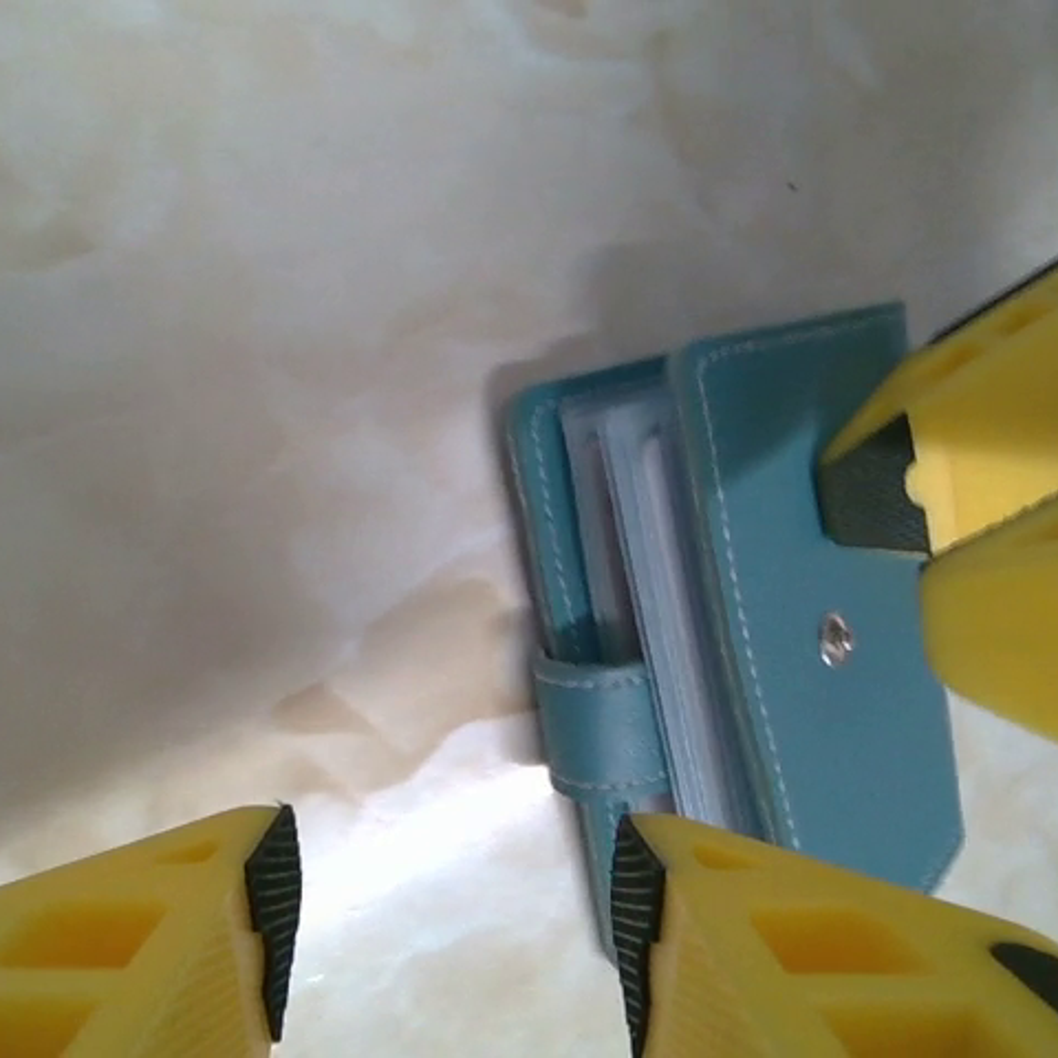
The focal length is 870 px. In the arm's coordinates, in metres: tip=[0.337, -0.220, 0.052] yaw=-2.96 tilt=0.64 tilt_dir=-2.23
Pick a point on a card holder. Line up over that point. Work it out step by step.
Card holder: at (796, 596)
Spot straight below the gripper: (332, 759)
Gap right in the picture ≈ 0.065 m
Gap up in the picture ≈ 0.024 m
Picture right, in the arm's axes = (cos(yaw), sin(yaw)) = (cos(-2.96), sin(-2.96)) = (-0.984, -0.181)
Picture up, in the arm's axes = (-sin(yaw), cos(yaw)) = (0.181, -0.984)
Move = gap right · picture right + gap up · picture up = 0.065 · (-0.984, -0.181) + 0.024 · (0.181, -0.984) = (-0.060, -0.035) m
Goal = tip + move = (0.337, -0.220) + (-0.060, -0.035) = (0.277, -0.255) m
Length of the move = √((-0.060)² + (-0.035)²) = 0.069 m
Lined up before the move (within 0.02 m)? 0.069 ≥ 0.02, so no
